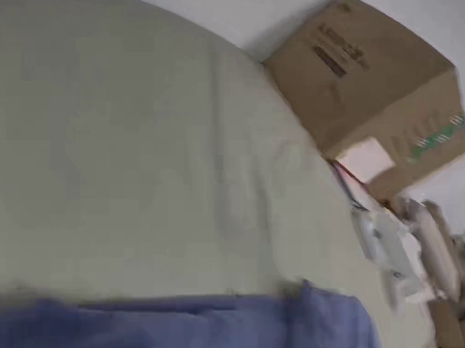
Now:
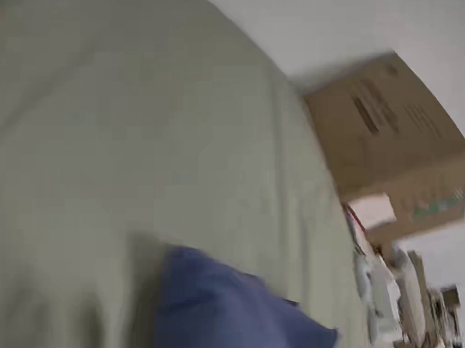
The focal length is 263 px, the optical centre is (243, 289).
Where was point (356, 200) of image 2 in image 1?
[342, 153]
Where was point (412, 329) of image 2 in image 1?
[444, 283]
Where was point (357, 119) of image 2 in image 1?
[321, 68]
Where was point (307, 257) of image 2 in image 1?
[272, 227]
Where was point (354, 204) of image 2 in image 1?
[342, 158]
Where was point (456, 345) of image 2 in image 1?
out of view
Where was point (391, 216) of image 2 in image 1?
[389, 163]
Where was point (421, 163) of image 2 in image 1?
[402, 93]
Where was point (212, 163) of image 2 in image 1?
[101, 149]
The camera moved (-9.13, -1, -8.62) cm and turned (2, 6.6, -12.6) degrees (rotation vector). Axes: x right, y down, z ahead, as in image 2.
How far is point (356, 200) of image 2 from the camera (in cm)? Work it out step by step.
Match in image 1: (342, 153)
Lens distortion: too large to triangulate
Depth: about 80.3 cm
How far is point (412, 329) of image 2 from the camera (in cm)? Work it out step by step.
Match in image 1: (444, 283)
Lens distortion: too large to triangulate
Depth: about 110.6 cm
